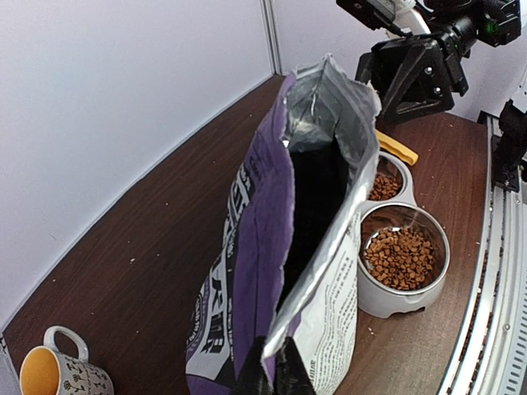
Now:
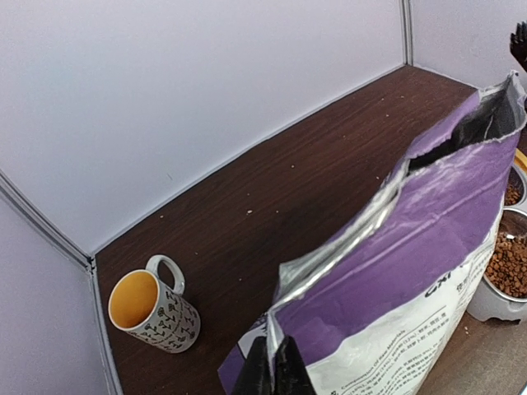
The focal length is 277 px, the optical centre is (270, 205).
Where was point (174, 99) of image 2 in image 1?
[41, 156]
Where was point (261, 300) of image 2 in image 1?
[161, 348]
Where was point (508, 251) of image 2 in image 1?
[394, 245]
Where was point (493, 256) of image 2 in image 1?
[378, 254]
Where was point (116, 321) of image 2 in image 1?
out of view
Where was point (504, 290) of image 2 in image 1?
[399, 284]
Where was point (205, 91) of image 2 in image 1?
[70, 143]
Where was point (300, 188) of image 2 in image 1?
[177, 226]
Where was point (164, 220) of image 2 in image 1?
[56, 283]
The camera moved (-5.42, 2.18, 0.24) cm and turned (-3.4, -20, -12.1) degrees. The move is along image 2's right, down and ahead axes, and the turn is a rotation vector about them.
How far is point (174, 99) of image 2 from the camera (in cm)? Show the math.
Same point in image 1: (41, 156)
Lens distortion: too large to triangulate
Estimated depth ~ 53.3 cm
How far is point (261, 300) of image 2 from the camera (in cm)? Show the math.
Same point in image 1: (161, 348)
Lens distortion: too large to triangulate
Estimated depth ~ 39.9 cm
